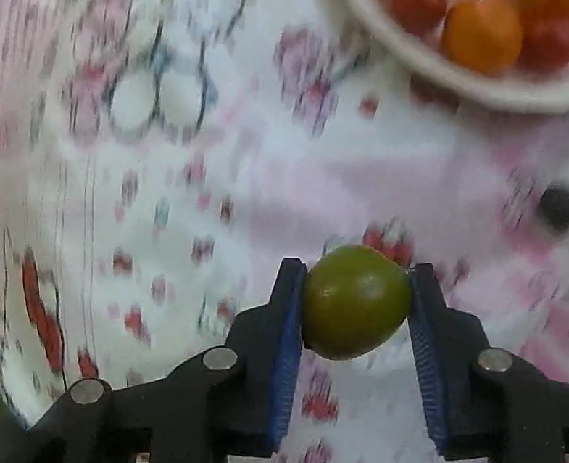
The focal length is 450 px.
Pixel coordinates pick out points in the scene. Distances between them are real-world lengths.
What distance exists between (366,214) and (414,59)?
0.076m

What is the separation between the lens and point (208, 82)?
19.5 centimetres

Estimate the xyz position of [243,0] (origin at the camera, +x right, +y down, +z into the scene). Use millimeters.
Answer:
(-24, -116, 206)

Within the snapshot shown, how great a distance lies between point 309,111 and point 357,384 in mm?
126

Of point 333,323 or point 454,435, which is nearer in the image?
point 454,435

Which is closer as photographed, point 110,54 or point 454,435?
point 454,435

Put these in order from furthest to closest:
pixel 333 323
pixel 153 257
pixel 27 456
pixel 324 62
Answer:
pixel 324 62, pixel 153 257, pixel 333 323, pixel 27 456

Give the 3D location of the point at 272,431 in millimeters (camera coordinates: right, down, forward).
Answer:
(-3, 35, 73)

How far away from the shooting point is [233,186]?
0.190 m

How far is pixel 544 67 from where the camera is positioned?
0.664 feet

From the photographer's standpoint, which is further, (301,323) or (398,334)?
(398,334)

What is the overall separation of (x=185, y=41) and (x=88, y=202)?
0.283 feet

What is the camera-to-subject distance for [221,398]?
0.080m

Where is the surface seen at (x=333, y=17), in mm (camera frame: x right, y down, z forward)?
(24, -110, 212)

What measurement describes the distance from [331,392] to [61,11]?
0.242 meters

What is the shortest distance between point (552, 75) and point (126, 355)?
10.14 inches

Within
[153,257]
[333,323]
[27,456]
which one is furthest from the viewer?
[153,257]

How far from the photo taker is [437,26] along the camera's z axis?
20.4cm

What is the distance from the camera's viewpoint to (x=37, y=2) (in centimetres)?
22.5

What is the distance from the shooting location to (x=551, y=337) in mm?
180

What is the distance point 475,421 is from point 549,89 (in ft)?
0.660

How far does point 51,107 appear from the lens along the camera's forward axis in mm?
196

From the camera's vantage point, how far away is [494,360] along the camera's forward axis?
7.6 centimetres
